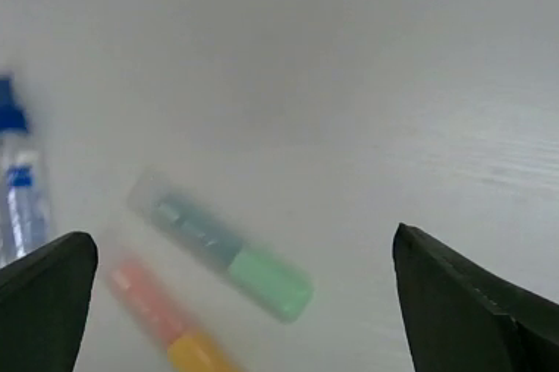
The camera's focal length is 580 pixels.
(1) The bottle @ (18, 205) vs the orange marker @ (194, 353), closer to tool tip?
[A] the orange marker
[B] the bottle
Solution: [A] the orange marker
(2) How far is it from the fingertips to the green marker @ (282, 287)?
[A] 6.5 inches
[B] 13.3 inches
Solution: [A] 6.5 inches
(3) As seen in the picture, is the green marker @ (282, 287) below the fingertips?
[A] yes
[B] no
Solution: [A] yes
